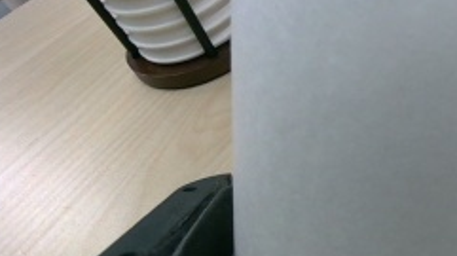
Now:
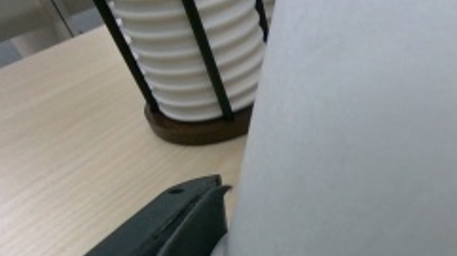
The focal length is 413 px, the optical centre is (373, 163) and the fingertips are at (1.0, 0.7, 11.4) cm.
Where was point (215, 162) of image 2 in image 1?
[204, 103]
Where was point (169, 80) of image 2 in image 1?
[143, 21]
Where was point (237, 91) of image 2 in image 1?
[216, 25]
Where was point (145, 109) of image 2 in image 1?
[126, 56]
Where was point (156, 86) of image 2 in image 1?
[132, 29]
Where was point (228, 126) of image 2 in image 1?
[212, 63]
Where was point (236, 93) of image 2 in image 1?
[214, 27]
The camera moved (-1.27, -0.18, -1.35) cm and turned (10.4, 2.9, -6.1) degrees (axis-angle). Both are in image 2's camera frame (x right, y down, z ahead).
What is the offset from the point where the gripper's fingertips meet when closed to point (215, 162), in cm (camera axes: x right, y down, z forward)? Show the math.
Match in image 1: (204, 103)
Lens distortion: small
With the camera's turn undone = (204, 103) rotated by (-10.4, -2.9, 6.1) degrees = (185, 159)
Shift in x = 185 - 215 = -30 px
Pixels from centre = 185 - 373 = -188 px
Depth = (focal length × move right - pixels from centre × move ahead) / shift = (413 × (-1.27) - (-188) × (-1.35)) / (-30) = (-524.51 - 253.8) / (-30) = -778.31 / (-30) = 25.9 cm
Right of the camera = (x - centre x) × depth / focal length = (215 - 373) × 25.9 / 413 = -9.9 cm
Down from the camera = (y - centre y) × depth / focal length = (162 - 163) × 25.9 / 413 = -0.1 cm
Offset = (right, down, depth) - fingertips = (-9.9, -0.1, 25.9) - (1.0, 0.7, 11.4) = (-10.9, -0.8, 14.5) cm
Between the fingers? no
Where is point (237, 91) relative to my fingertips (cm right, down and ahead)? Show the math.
Match in image 1: (216, 25)
Lens distortion: small
With the camera's turn undone = (216, 25) rotated by (-10.4, -2.9, 6.1) degrees = (211, 86)
Shift in x = 211 - 237 = -26 px
Pixels from centre = 211 - 373 = -162 px
Depth = (focal length × move right - pixels from centre × move ahead) / shift = (413 × (-1.27) - (-162) × (-1.35)) / (-26) = (-524.51 - 218.7) / (-26) = -743.21 / (-26) = 28.6 cm
Right of the camera = (x - centre x) × depth / focal length = (237 - 373) × 28.6 / 413 = -9.4 cm
Down from the camera = (y - centre y) × depth / focal length = (91 - 163) × 28.6 / 413 = -5.0 cm
Offset = (right, down, depth) - fingertips = (-9.4, -5.0, 28.6) - (1.0, 0.7, 11.4) = (-10.4, -5.7, 17.2) cm
Between the fingers? no
